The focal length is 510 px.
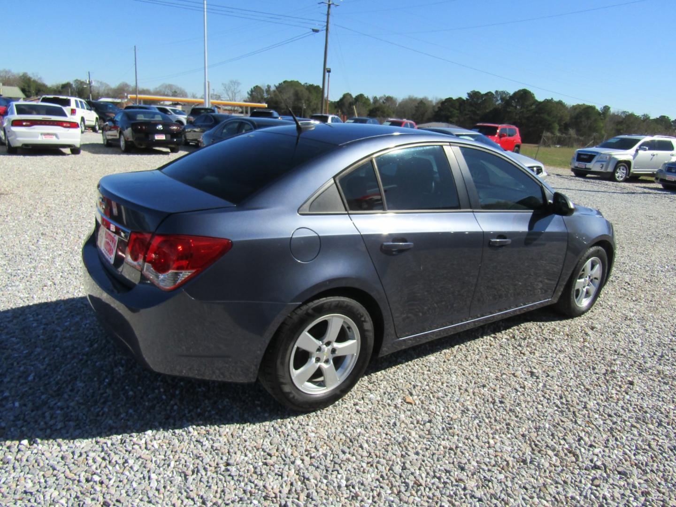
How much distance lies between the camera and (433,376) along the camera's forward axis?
3.47m

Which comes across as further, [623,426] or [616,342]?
[616,342]

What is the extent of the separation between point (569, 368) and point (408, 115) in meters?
77.8

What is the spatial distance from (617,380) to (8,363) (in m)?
4.07

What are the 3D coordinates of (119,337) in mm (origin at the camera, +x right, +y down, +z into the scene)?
(-1149, 444, 2668)

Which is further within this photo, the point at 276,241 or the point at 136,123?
the point at 136,123

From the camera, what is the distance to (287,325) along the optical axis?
8.66 feet

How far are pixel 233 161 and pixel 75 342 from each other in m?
1.68

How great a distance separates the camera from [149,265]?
2.48m

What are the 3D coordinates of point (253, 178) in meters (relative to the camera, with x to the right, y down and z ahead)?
(-0.48, -0.43, 2.88)

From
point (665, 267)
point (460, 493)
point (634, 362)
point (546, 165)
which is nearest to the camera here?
point (460, 493)

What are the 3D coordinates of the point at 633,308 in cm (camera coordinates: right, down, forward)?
(295, 54, 504)

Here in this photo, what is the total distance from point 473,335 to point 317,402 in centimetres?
176

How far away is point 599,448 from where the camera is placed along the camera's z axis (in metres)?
2.83

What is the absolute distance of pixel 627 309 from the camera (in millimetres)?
5004

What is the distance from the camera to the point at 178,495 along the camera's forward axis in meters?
2.27

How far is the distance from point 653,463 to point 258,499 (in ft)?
6.94

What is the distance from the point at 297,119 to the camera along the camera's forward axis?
363 centimetres

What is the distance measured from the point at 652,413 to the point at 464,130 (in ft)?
42.8

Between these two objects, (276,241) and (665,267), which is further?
(665,267)

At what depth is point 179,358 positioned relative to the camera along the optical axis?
2547 millimetres

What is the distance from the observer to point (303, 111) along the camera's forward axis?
7453 mm

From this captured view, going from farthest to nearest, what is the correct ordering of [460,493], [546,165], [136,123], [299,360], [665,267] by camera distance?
[546,165] > [136,123] > [665,267] > [299,360] > [460,493]
